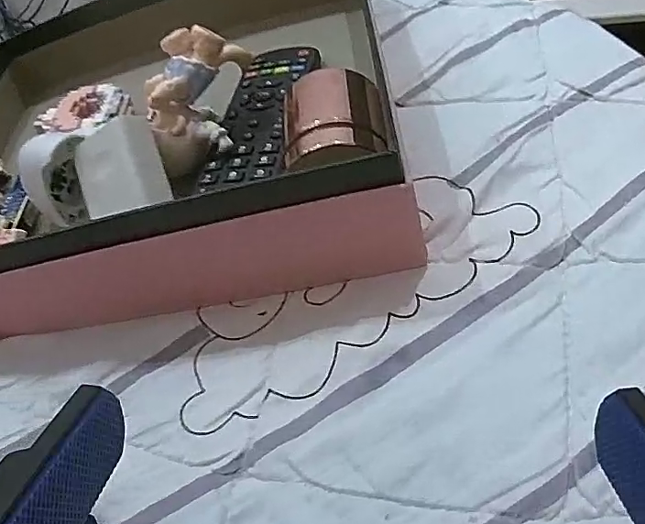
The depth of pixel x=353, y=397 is 19.5 cm.
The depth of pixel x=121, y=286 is 22.6 cm.
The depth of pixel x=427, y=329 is 20.3 cm.
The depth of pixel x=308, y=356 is 21.0 cm.
